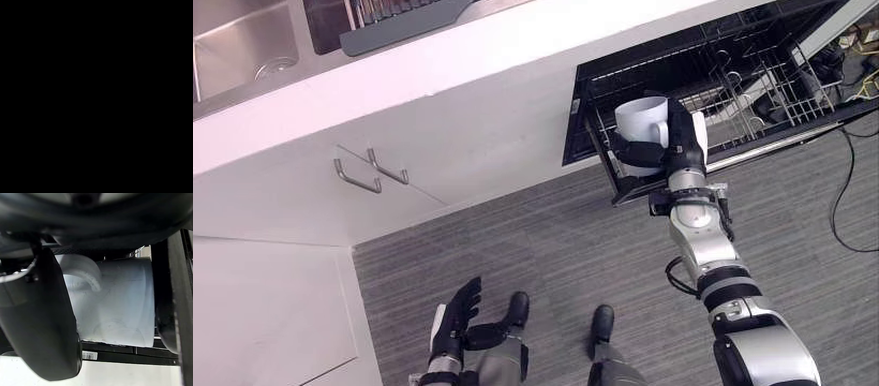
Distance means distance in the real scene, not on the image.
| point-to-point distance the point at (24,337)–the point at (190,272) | 9 cm |
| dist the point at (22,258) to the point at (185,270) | 8 cm |
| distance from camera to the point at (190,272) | 7 cm |
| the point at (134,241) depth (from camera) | 6 cm |
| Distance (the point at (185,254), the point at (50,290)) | 8 cm |
